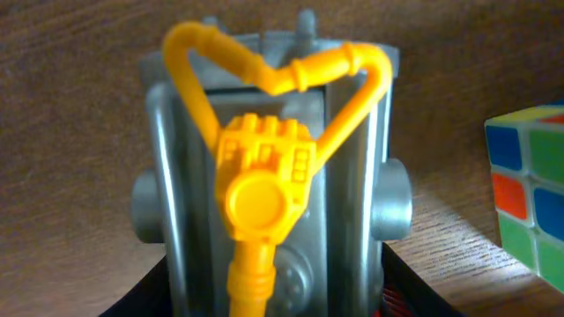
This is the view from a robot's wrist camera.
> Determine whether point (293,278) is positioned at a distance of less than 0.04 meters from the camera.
No.
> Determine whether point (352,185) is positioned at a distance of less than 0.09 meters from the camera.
Yes.
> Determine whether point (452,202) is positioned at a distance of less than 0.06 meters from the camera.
No.
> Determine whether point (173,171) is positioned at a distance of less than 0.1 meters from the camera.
Yes.
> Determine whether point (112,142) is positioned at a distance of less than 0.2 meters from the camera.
Yes.
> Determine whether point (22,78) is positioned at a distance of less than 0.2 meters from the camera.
Yes.
